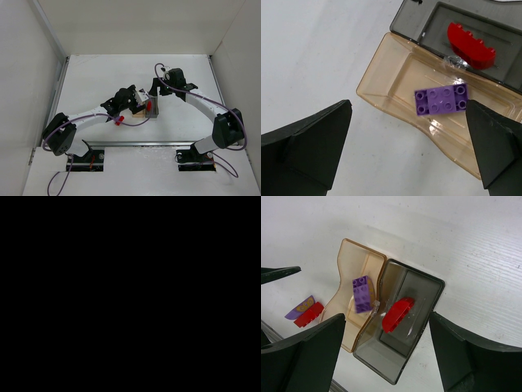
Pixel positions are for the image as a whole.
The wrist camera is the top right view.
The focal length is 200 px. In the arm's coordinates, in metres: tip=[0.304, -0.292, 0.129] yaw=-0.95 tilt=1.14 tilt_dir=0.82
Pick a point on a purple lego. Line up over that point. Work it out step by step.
Purple lego: at (441, 100)
Going straight down, the gripper lands at: (439, 111)
Gap right in the image ~ 0.003 m
Gap up in the image ~ 0.013 m
Image right, in the arm's axes = (cos(yaw), sin(yaw)) = (cos(-0.95), sin(-0.95)) = (0.582, -0.813)
Image up, in the arm's axes = (-sin(yaw), cos(yaw)) = (0.813, 0.582)
Move = gap right * image right + gap up * image up = 0.003 * (0.582, -0.813) + 0.013 * (0.813, 0.582) = (0.012, 0.005) m
New position = tip + move = (0.304, -0.292) + (0.012, 0.005) = (0.316, -0.287) m
Distance to move = sqrt(0.012**2 + 0.005**2) = 0.013 m
Lined up before moving (within 0.02 m)? 0.013 < 0.02, so yes
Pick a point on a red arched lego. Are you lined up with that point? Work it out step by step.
Red arched lego: at (470, 47)
Going straight down, the gripper lands at: (439, 111)
Gap right in the image ~ 0.041 m
Gap up in the image ~ 0.066 m
Image right, in the arm's axes = (cos(yaw), sin(yaw)) = (cos(-0.95), sin(-0.95)) = (0.582, -0.813)
Image up, in the arm's axes = (-sin(yaw), cos(yaw)) = (0.813, 0.582)
Move = gap right * image right + gap up * image up = 0.041 * (0.582, -0.813) + 0.066 * (0.813, 0.582) = (0.078, 0.005) m
New position = tip + move = (0.304, -0.292) + (0.078, 0.005) = (0.382, -0.287) m
Distance to move = sqrt(0.078**2 + 0.005**2) = 0.078 m
Lined up (within 0.02 m)? 0.078 >= 0.02, so no
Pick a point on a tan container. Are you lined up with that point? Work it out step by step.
Tan container: at (387, 84)
Going straight down, the gripper lands at: (439, 111)
Gap right in the image ~ -0.078 m
Gap up in the image ~ 0.039 m
Image right, in the arm's axes = (cos(yaw), sin(yaw)) = (cos(-0.95), sin(-0.95)) = (0.582, -0.813)
Image up, in the arm's axes = (-sin(yaw), cos(yaw)) = (0.813, 0.582)
Move = gap right * image right + gap up * image up = -0.078 * (0.582, -0.813) + 0.039 * (0.813, 0.582) = (-0.014, 0.086) m
New position = tip + move = (0.304, -0.292) + (-0.014, 0.086) = (0.290, -0.206) m
Distance to move = sqrt((-0.014)**2 + 0.086**2) = 0.087 m
Lined up (within 0.02 m)? 0.087 >= 0.02, so no
